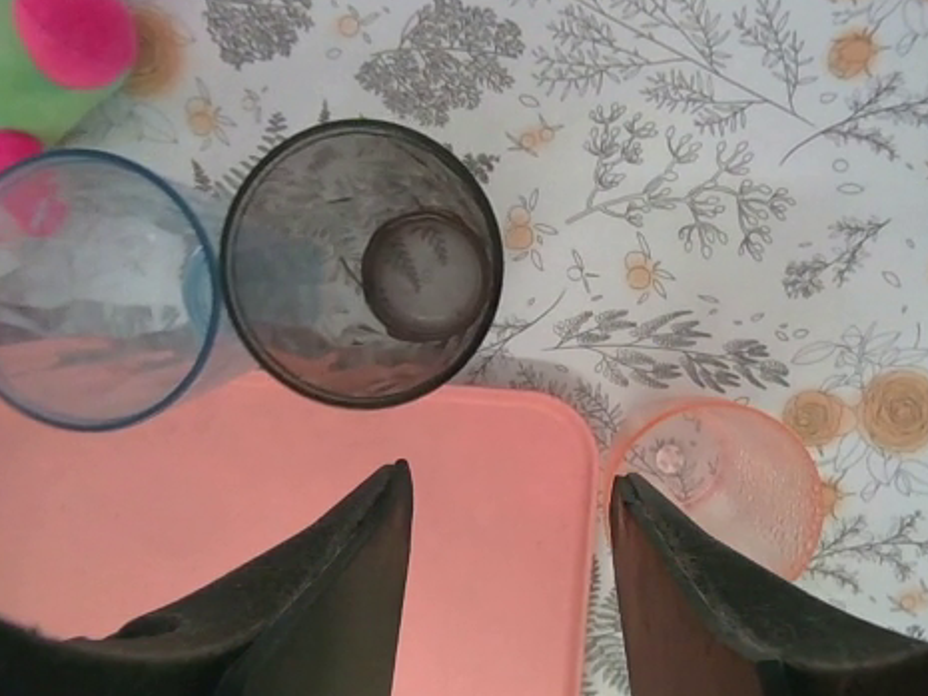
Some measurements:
Quick one: lateral offset from the jaws to the plush toy at (6, 38)? Reply in plain English. -> Laterally, the plush toy at (6, 38) lies away from the gripper tips by 19.7 centimetres to the left.
Could you tell me how far to the left or right the salmon-pink tray at (72, 533) is from the fingers? Reply in plain English. -> Measured left/right from the fingertips, the salmon-pink tray at (72, 533) sits 21.7 centimetres to the left.
How far forward of the tool tip is the plush toy at (6, 38), along the tool axis? Reply in plain English. -> Along the gripper's pointing direction, the plush toy at (6, 38) lies ahead of the fingertips by 21.3 centimetres.
What's the range from the camera to the salmon-pink tray at (72, 533)? Reply in plain English. -> The estimated depth of the salmon-pink tray at (72, 533) from the camera is 38.1 centimetres.
